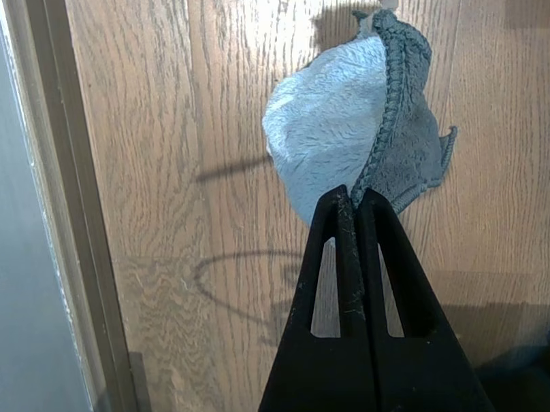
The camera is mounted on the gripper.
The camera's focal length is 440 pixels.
The distance between the camera and the spot at pixel (244, 350) comes out to 61 cm.
The z-distance from the camera to the spot at pixel (105, 393) is 60 cm.
The spot at pixel (541, 359) sits 55 cm from the camera.
The distance separating the spot at pixel (244, 350) and the spot at pixel (116, 215) is roughly 25 cm.
In this image, the depth of the spot at pixel (116, 215) is roughly 55 cm.
The Euclidean distance from the spot at pixel (88, 30) to the spot at pixel (168, 210) measures 20 cm.
The spot at pixel (168, 210) has a depth from the camera of 54 cm.
